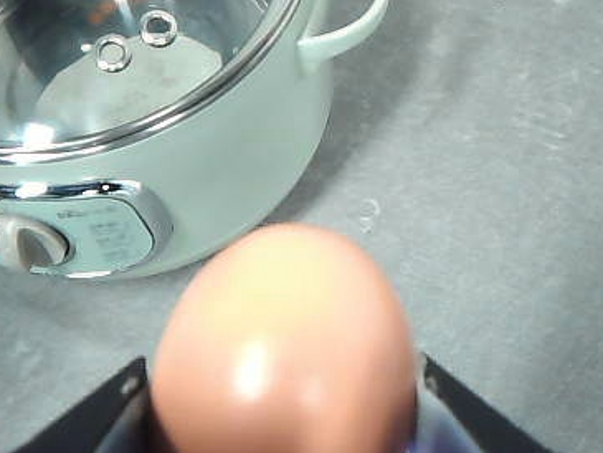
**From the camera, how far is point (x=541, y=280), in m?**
I'd estimate 0.406 m.

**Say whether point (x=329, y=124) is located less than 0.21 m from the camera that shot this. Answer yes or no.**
no

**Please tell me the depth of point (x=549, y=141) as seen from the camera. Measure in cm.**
Approximately 44.7 cm.

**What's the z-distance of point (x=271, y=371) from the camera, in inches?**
Roughly 4.0 in.

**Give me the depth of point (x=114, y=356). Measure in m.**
Close to 0.402 m.

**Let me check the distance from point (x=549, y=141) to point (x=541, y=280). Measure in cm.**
Best guess: 9.1 cm.

